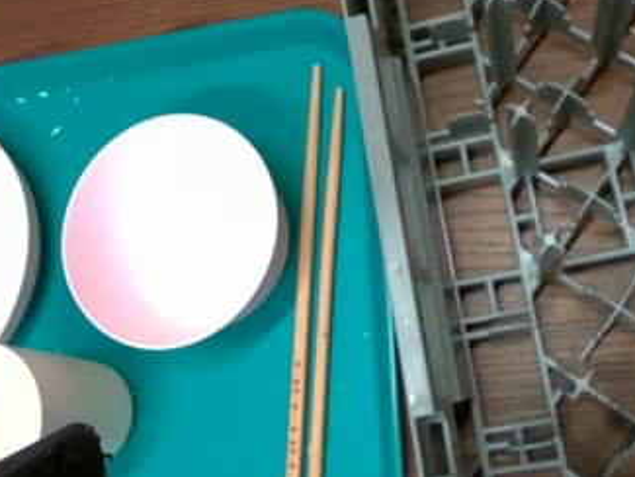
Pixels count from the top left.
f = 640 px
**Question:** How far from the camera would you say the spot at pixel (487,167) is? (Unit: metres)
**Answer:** roughly 0.326 metres

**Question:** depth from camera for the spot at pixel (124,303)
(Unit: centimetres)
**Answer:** roughly 35.0 centimetres

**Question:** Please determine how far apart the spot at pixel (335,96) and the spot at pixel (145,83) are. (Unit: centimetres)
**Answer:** roughly 12.7 centimetres

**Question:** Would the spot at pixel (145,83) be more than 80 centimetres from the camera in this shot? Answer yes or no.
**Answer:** no

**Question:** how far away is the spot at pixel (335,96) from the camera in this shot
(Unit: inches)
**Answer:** roughly 14.4 inches

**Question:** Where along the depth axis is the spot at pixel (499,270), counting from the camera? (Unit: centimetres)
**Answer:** roughly 31.6 centimetres

